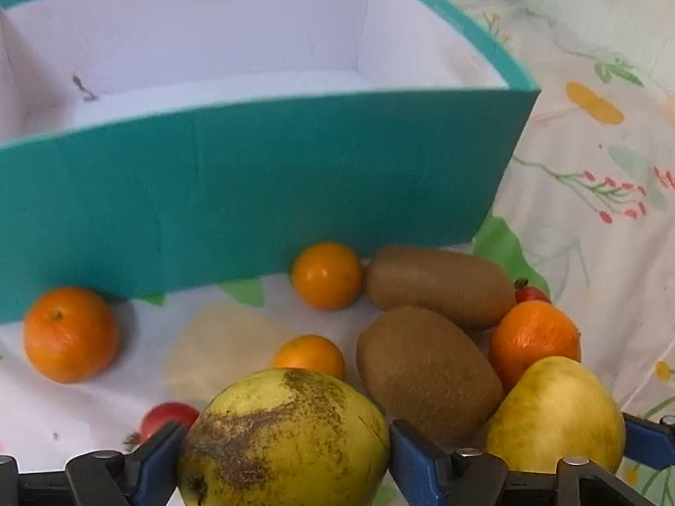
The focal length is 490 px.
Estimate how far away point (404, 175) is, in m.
0.210
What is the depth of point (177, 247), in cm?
21.5
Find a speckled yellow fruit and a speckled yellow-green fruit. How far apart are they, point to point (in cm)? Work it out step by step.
Speckled yellow fruit: pixel (560, 412), depth ~ 15.0 cm
Speckled yellow-green fruit: pixel (284, 459), depth ~ 11.3 cm
Difference in the image plane ~ 9.7 cm
Depth difference = 15.0 - 11.3 = 3.7 cm
Straight-line distance = sqrt(difference in the image plane**2 + depth difference**2) = sqrt(9.7**2 + 3.7**2) = 10.4 cm
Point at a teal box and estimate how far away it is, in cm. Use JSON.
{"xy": [146, 129], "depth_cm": 15.8}
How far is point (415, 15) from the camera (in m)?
0.275
